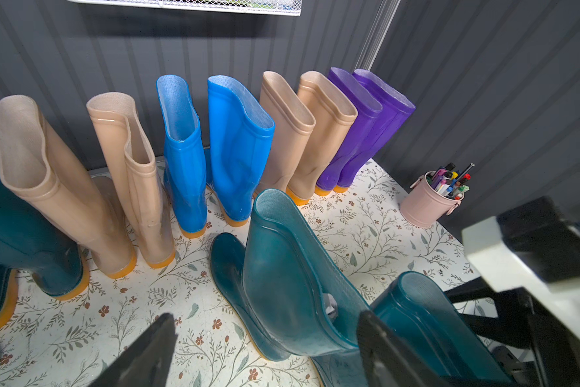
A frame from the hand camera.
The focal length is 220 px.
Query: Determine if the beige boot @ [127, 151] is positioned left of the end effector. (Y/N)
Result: Y
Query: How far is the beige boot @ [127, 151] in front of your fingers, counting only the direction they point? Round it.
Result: Roughly 18 centimeters ahead of the tips.
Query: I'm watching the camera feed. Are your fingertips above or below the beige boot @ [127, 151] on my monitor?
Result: The fingertips appear below the beige boot @ [127, 151] in the shot.
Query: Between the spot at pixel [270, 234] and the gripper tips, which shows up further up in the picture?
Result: In the picture, the spot at pixel [270, 234] appears further up.
